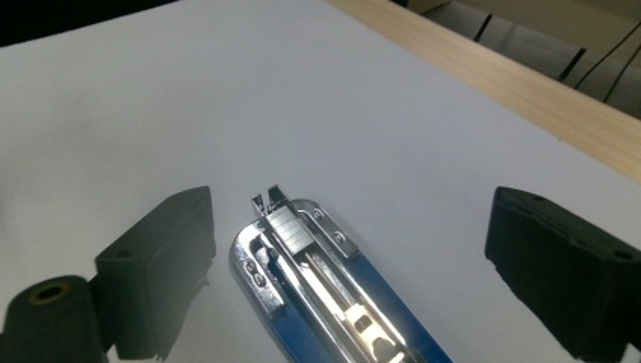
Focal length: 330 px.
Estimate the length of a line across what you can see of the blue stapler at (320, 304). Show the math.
Real size ≈ 5.4 cm
Edge pixels: (277, 341), (370, 264)
Size in pixels = √((370 − 277)² + (341 − 264)²) = 121 px
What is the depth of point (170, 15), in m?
0.36
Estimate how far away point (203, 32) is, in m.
0.34
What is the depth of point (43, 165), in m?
0.23
